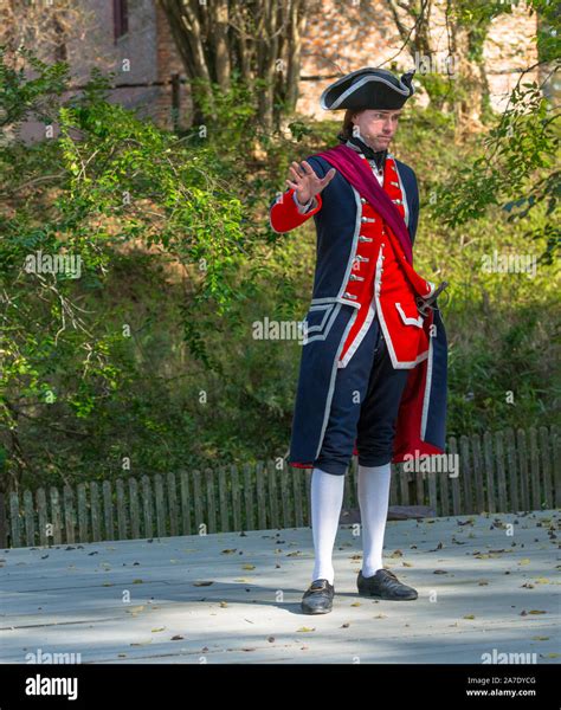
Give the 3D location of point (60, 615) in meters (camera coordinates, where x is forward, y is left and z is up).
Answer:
(10.41, 0.88, -1.05)

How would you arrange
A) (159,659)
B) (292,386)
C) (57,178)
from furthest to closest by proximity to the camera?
(292,386), (57,178), (159,659)

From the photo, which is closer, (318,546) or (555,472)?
(318,546)

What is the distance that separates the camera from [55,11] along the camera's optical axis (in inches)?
1588

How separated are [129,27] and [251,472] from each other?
85.4 feet

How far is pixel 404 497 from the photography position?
20.5 metres

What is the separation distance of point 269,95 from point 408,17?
18.0ft

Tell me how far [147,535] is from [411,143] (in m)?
18.7

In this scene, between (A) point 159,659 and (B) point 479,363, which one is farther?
(B) point 479,363

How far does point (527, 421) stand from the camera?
24281 millimetres

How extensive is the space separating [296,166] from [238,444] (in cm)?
1279

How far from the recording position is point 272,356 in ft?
81.6

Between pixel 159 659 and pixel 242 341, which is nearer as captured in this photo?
pixel 159 659

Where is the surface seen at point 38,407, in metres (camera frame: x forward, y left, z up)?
(22.44, 2.10, -0.46)

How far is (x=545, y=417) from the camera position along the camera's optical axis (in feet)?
79.7

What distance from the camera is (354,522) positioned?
58.8 ft

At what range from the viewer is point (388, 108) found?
10.6 meters

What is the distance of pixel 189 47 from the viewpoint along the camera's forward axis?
33906mm

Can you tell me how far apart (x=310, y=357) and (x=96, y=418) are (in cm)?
1031

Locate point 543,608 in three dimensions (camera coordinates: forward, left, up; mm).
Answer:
(9945, -1013, -976)

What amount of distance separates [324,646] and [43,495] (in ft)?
32.3

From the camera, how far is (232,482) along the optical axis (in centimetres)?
1931

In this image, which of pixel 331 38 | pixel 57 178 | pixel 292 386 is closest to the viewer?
pixel 57 178
